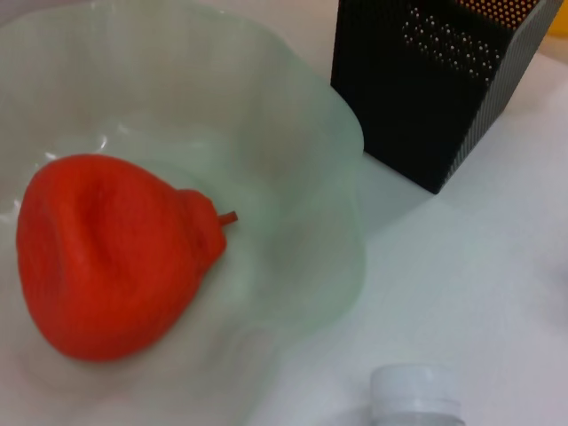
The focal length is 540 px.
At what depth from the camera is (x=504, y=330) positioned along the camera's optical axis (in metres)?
0.248

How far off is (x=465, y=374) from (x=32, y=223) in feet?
0.633

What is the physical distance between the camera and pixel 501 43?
0.620 feet

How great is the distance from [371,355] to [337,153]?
92 mm

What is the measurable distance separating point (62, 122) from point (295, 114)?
4.88 inches

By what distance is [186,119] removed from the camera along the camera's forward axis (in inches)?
11.55

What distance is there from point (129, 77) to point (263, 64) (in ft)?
0.241

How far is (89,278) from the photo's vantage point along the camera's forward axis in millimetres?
197

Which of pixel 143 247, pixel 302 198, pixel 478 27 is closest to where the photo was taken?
pixel 478 27

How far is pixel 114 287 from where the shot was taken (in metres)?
0.203

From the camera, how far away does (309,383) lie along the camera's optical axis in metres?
0.240

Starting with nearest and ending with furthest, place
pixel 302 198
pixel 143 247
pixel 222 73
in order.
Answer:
1. pixel 143 247
2. pixel 302 198
3. pixel 222 73

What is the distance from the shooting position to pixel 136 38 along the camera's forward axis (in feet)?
0.901

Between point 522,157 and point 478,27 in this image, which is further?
point 522,157

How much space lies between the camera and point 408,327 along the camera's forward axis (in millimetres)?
250

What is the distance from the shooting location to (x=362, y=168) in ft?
0.957

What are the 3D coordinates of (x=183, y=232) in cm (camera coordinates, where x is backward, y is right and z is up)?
(-23.0, -4.0, -0.8)

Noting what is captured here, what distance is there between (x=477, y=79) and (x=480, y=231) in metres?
0.091

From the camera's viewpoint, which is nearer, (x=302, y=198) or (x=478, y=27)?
(x=478, y=27)

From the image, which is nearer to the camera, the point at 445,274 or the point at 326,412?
the point at 326,412

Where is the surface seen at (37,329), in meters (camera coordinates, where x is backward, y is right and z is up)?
(-0.248, -0.109, -0.052)

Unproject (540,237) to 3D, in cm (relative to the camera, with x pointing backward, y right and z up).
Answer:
(-26.9, 12.9, -1.1)

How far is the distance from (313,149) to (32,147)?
145 millimetres
